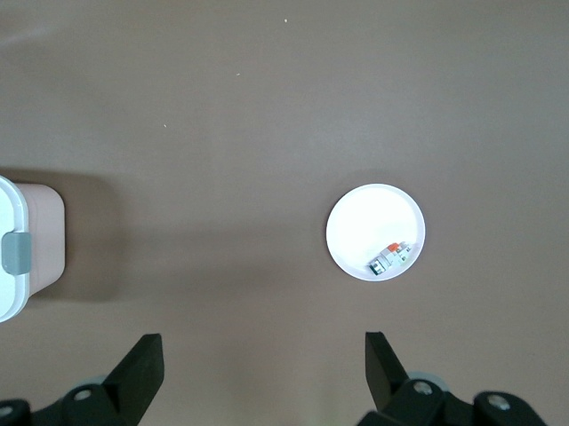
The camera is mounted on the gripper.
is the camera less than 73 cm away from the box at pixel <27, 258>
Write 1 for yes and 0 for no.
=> 1
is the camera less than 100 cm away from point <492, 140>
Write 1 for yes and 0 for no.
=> 1
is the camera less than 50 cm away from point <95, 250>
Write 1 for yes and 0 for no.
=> 0
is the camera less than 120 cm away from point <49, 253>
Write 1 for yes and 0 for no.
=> 1
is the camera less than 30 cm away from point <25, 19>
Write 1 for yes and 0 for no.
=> 0
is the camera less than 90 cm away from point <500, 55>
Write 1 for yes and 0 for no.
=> 1
